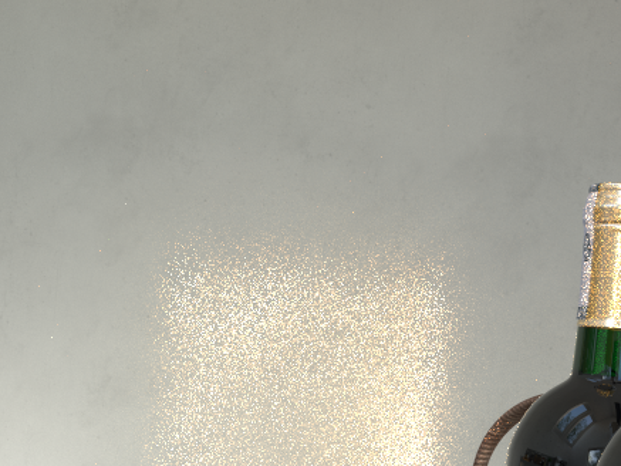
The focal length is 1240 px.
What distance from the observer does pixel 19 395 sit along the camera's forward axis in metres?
4.21

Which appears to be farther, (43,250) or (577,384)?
(43,250)

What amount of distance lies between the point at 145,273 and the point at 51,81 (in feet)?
2.42

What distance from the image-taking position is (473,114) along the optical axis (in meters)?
4.35

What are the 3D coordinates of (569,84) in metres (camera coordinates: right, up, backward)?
(0.80, 0.46, -4.37)

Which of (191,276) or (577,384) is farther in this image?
(191,276)

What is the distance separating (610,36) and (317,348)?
4.42 feet

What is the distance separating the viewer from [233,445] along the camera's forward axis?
424cm

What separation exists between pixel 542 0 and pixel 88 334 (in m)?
1.82

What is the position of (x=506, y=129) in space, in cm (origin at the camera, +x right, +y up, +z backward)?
(61, 32, -435)

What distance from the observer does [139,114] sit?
169 inches

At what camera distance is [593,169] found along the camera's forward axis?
435 cm

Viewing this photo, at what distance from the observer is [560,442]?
0.67 meters

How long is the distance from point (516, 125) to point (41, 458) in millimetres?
1918

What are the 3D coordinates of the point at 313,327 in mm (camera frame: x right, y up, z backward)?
(7, -316, -4277)

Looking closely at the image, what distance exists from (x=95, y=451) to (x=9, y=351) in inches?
18.0

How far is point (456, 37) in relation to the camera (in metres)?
4.36

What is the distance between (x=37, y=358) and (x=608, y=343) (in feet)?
12.2

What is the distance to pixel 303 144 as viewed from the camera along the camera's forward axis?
4.32 metres

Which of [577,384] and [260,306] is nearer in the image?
[577,384]

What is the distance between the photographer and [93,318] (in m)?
4.24
